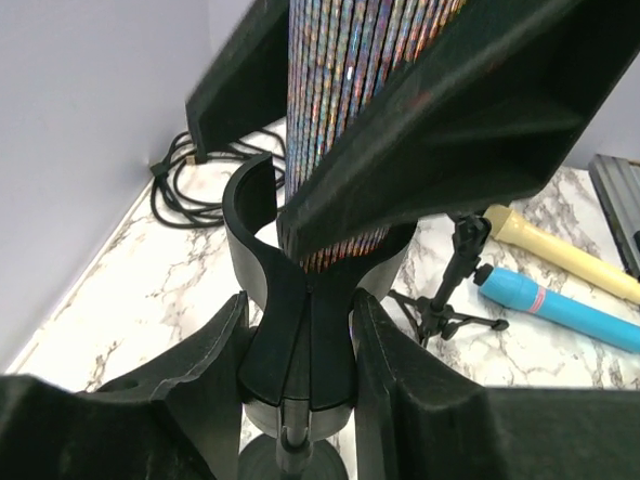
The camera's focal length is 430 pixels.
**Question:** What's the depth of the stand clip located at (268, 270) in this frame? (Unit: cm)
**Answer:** About 13 centimetres.

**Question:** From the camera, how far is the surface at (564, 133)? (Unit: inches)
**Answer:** 4 inches from the camera.

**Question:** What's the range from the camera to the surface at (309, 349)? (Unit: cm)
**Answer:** About 12 centimetres from the camera.

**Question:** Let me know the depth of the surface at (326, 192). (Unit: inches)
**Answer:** It's about 3 inches away.

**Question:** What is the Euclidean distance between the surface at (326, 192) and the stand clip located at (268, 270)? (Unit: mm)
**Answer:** Estimated: 52 millimetres.

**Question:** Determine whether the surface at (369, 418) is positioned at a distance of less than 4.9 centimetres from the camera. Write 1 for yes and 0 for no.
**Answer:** 0

